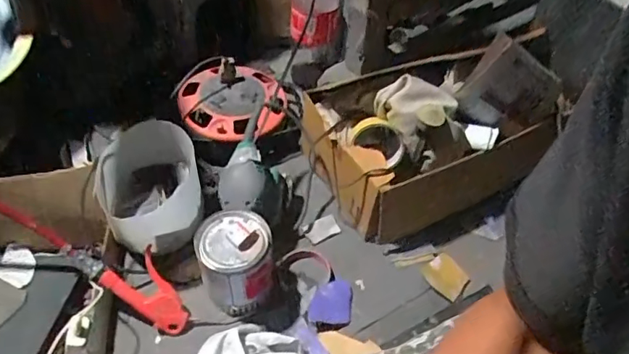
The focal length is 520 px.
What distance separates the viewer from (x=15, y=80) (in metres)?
0.834

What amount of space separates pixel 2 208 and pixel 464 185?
2.360 feet

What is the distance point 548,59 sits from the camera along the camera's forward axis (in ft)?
3.052

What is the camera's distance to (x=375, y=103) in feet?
2.813

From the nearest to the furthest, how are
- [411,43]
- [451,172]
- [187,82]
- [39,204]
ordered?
1. [39,204]
2. [451,172]
3. [187,82]
4. [411,43]

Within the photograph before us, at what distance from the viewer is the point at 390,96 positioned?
0.842 m

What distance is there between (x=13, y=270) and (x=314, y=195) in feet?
1.636

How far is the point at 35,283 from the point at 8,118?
29.5 cm

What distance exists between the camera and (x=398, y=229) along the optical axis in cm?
86.9

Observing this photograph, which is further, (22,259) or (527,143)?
(527,143)

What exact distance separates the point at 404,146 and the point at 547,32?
34.8cm

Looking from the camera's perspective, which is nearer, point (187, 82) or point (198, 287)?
point (198, 287)

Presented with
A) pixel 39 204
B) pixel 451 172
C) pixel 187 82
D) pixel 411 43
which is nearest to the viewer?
pixel 39 204

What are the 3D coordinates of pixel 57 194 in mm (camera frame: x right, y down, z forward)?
(-379, 26, 773)

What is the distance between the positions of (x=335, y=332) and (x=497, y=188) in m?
0.394

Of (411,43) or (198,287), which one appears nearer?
(198,287)

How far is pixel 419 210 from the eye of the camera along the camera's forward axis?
868 millimetres

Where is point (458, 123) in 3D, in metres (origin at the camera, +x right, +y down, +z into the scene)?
(0.231, -0.085, 0.840)

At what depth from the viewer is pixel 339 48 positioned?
1.168m

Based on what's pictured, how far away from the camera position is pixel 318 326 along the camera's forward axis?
77.9 centimetres

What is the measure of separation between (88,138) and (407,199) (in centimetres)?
58.8

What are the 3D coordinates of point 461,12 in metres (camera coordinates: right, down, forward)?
(0.330, -0.367, 1.171)

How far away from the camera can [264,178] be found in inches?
32.38
